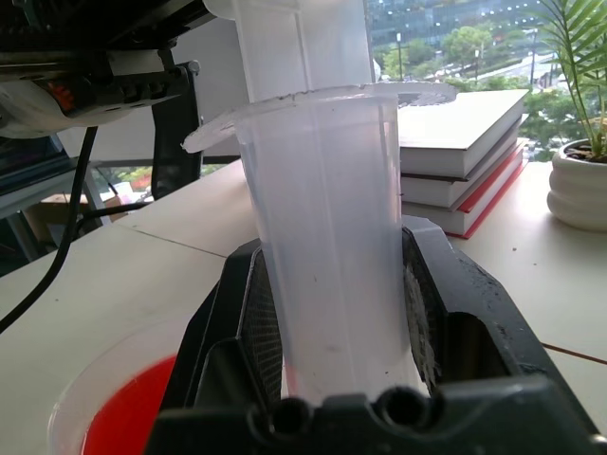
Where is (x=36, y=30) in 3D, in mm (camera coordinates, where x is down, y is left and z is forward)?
(-59, 78, 110)

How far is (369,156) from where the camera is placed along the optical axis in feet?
0.25

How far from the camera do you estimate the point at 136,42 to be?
125mm

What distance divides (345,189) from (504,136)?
1.520 feet

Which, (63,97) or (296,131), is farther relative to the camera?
(63,97)

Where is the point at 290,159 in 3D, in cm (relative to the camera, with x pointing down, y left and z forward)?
(-1.4, 0.2, 7.5)

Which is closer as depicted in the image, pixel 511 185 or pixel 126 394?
pixel 126 394

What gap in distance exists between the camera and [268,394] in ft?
0.23

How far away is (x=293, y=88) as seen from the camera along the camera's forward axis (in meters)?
0.08

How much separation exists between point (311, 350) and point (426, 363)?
27 millimetres

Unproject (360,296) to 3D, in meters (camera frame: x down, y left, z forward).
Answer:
(0.015, -0.014, 0.083)

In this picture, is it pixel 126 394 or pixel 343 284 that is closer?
pixel 343 284

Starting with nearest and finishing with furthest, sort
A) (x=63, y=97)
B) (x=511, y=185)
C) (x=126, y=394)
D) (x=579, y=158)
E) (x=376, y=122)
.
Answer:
(x=376, y=122)
(x=63, y=97)
(x=126, y=394)
(x=579, y=158)
(x=511, y=185)

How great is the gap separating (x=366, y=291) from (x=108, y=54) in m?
0.11

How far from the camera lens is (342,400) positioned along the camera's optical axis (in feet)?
0.20

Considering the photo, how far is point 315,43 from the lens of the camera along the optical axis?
7.7cm

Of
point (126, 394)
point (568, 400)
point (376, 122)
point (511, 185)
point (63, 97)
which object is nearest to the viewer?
point (568, 400)

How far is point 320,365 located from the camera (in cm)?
8.9

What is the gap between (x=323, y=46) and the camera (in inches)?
3.06

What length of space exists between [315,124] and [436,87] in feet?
0.09

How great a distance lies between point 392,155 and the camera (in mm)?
79
